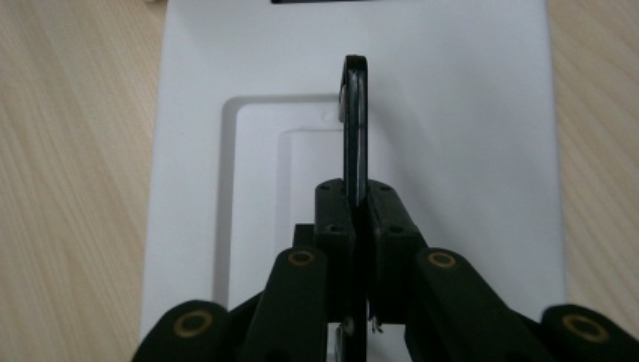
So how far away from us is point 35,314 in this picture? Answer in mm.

Its depth is about 172 mm.

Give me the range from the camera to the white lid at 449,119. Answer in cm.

Maybe 12.5 cm.

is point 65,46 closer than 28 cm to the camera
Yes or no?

Yes.

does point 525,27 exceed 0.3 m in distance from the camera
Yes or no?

No.

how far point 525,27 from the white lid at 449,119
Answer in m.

Looks like 0.045 m.

